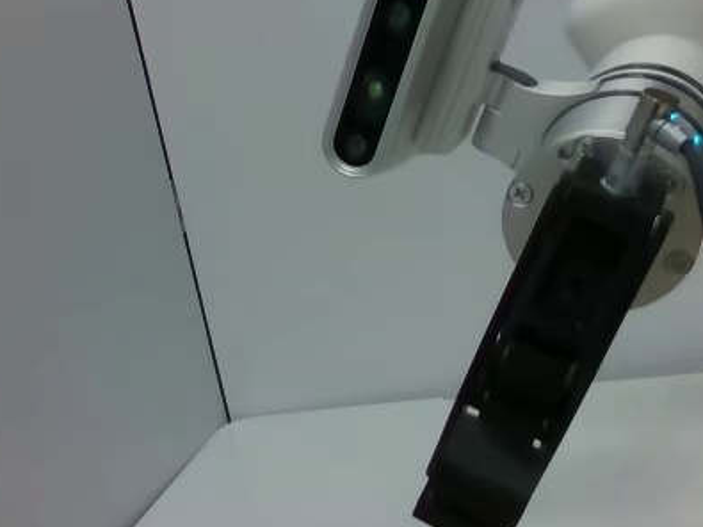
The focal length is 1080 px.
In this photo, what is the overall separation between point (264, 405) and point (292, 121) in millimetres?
248

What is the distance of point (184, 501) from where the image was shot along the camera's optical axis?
2.581ft

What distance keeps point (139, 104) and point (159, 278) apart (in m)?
0.14

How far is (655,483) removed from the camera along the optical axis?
673 mm

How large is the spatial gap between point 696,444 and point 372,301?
279 millimetres

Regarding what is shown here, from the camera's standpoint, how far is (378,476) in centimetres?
76.3

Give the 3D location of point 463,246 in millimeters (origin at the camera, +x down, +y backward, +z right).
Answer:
(-13, -862, 88)

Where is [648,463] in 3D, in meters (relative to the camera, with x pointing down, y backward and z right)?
(0.125, -0.699, 0.184)

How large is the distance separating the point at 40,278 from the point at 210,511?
0.20 m

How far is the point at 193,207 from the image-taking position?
91.3cm

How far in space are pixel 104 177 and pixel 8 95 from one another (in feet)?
0.39

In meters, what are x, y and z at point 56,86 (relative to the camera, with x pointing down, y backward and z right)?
(-0.127, -0.761, -0.211)

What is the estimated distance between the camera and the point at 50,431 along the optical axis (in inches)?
27.18

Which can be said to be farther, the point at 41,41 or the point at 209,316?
the point at 209,316

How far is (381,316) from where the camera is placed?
89.2 cm

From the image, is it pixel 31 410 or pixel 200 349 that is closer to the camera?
pixel 31 410

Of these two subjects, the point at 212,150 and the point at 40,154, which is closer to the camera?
the point at 40,154

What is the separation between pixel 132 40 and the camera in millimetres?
884

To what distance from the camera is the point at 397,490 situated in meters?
0.73

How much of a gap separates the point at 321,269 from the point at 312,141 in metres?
0.11

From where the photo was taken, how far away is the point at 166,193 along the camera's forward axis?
0.90 meters
